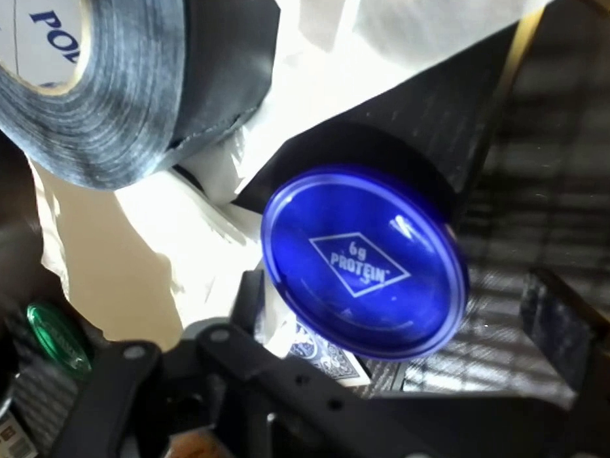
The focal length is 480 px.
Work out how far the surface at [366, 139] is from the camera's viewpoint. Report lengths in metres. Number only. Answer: 0.177
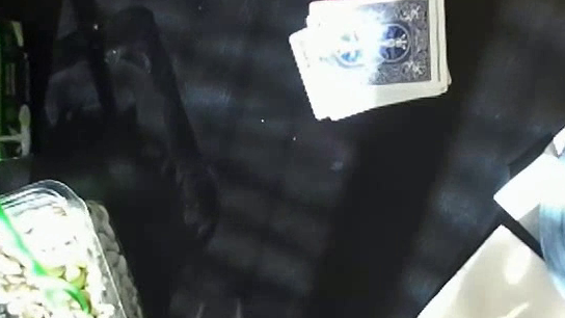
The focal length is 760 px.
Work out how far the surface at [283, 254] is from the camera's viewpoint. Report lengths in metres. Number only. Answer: 0.592
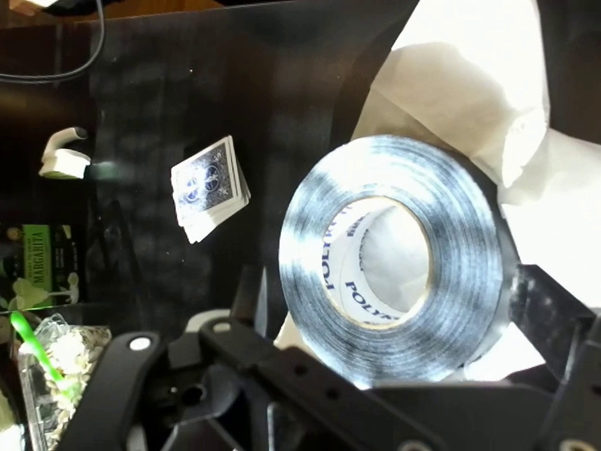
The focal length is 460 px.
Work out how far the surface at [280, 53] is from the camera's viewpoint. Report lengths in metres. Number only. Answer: 0.401
